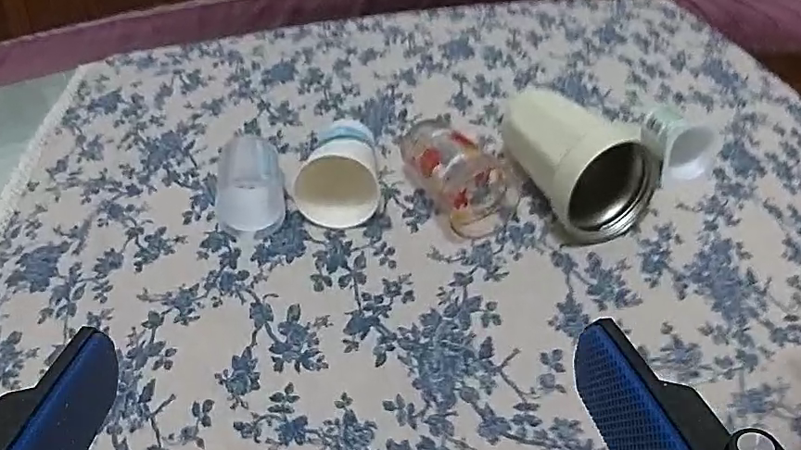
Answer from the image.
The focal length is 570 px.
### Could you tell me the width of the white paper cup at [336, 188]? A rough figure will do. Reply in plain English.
Something like 7 cm.

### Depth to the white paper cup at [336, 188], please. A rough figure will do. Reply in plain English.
Approximately 46 cm.

